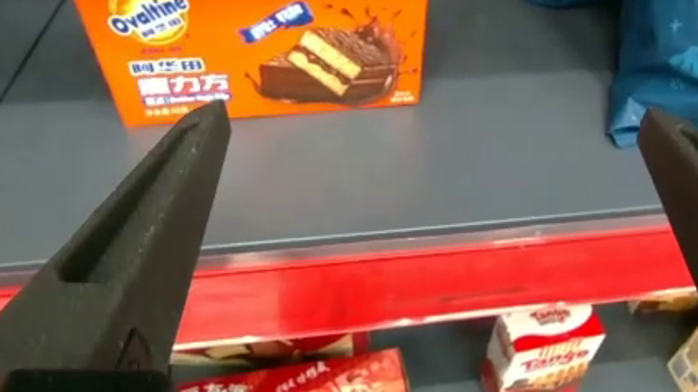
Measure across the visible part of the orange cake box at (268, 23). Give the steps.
Physical size ≈ 17.9 cm
Edge pixels: (86, 28), (425, 20)
Size in the image = sqrt((425 - 86)^2 + (28 - 20)^2) = 339 px
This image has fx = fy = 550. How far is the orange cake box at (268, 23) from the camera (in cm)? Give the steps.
Depth = focal length * physical size / size in the image = 550 * 17.9 / 339 = 29.0 cm
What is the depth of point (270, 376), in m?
0.537
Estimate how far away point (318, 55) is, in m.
0.315
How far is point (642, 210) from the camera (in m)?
0.294
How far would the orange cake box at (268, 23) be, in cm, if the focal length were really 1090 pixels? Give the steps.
Depth = focal length * physical size / size in the image = 1090 * 17.9 / 339 = 57.6 cm
